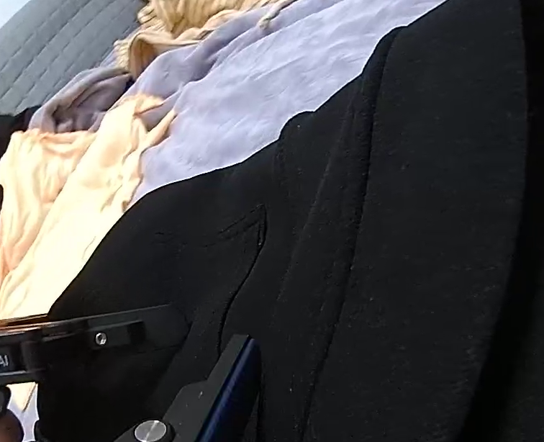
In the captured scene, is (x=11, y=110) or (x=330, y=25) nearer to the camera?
(x=330, y=25)

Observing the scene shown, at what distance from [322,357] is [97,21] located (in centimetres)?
181.1

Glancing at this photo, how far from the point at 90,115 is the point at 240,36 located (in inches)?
14.50

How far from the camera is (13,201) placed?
31.85 inches

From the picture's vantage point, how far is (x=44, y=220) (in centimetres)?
81.6

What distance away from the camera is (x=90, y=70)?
0.89 meters

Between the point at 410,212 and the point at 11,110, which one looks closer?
the point at 410,212

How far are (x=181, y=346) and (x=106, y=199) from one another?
0.58 meters

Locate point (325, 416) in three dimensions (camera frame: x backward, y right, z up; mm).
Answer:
(-76, 9, -36)

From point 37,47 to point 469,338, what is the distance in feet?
5.66

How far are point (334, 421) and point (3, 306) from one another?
0.89m

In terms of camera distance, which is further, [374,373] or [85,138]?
[85,138]

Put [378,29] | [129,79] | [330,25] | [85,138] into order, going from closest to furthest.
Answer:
1. [378,29]
2. [330,25]
3. [85,138]
4. [129,79]

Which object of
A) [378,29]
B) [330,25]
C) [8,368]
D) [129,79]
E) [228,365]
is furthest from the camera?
[129,79]

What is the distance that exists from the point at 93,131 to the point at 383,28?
2.048ft

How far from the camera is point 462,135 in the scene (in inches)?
2.87

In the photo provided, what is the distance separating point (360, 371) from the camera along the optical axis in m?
0.07

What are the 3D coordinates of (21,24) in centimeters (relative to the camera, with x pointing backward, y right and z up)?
(-134.4, -97.7, 71.2)

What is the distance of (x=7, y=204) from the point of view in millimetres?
805

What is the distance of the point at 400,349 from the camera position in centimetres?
7.2

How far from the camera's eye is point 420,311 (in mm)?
72

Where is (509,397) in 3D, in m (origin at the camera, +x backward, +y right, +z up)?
(-0.064, 0.040, -0.031)

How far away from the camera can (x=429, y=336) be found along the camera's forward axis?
69 mm
